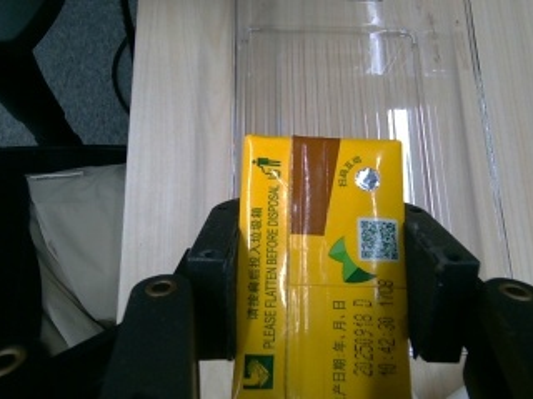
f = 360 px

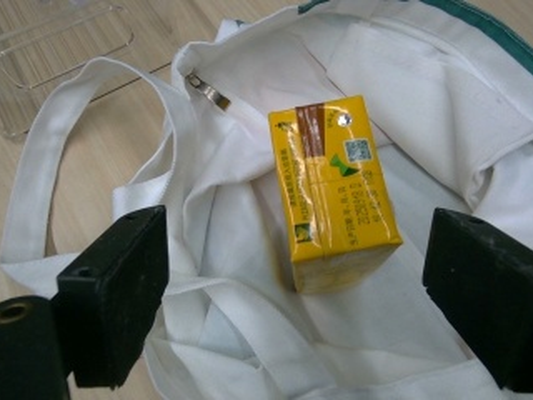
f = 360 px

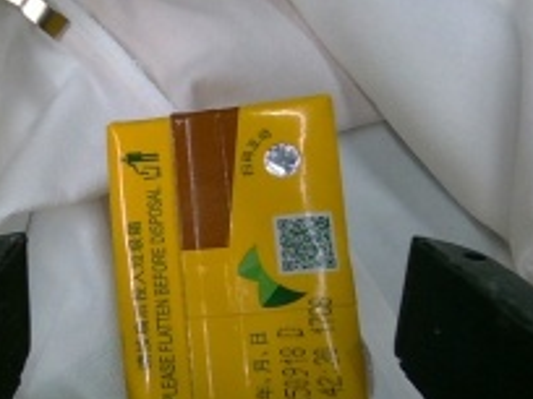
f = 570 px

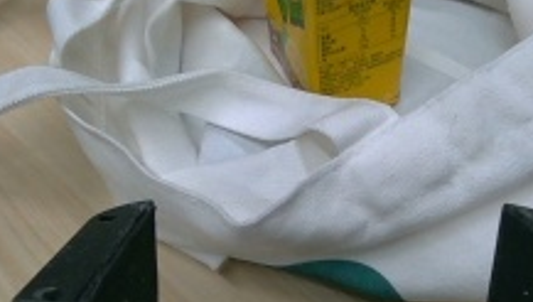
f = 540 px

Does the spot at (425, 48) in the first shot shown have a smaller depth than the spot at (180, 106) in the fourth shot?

no

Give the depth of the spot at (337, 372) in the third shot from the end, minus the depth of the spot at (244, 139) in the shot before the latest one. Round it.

7 centimetres

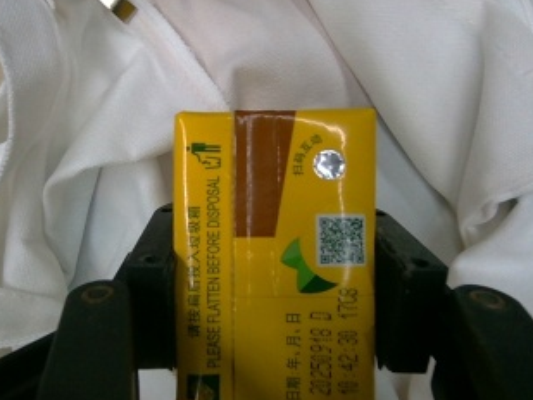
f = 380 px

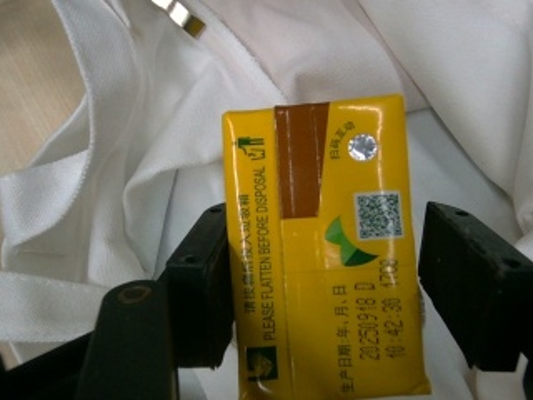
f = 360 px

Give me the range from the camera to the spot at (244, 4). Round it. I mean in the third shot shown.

21 centimetres

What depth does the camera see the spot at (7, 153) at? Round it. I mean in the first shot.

47 centimetres

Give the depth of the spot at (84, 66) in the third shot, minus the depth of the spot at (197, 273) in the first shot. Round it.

12 centimetres

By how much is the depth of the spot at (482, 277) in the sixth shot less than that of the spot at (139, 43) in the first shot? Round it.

24 centimetres

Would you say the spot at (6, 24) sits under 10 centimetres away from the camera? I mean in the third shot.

no

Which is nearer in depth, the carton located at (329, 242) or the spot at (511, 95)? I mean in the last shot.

the carton located at (329, 242)

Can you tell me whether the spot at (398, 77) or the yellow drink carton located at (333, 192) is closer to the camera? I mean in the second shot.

the yellow drink carton located at (333, 192)

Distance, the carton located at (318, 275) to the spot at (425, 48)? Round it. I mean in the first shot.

31 centimetres

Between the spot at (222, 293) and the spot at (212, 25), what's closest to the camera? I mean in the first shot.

the spot at (222, 293)

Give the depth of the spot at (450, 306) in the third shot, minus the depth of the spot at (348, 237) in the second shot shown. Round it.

-4 centimetres

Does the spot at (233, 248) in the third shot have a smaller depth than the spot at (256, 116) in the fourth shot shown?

yes

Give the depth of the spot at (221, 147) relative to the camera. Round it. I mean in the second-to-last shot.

7 centimetres

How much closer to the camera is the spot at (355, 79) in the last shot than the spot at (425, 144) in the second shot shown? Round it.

7 centimetres

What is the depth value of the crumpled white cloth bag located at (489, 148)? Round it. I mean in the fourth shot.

17 centimetres

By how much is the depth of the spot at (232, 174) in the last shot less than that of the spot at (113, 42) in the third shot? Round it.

12 centimetres

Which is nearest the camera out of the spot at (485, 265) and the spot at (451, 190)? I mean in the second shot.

the spot at (485, 265)

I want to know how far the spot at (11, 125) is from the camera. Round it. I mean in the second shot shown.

27 centimetres

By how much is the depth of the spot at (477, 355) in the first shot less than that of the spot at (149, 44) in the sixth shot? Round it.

10 centimetres

